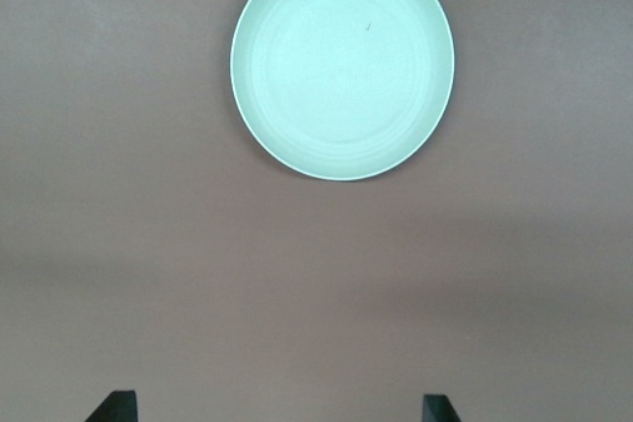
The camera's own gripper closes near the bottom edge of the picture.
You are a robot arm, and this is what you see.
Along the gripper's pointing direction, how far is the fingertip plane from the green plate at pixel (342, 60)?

0.363 metres

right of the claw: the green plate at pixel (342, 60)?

yes

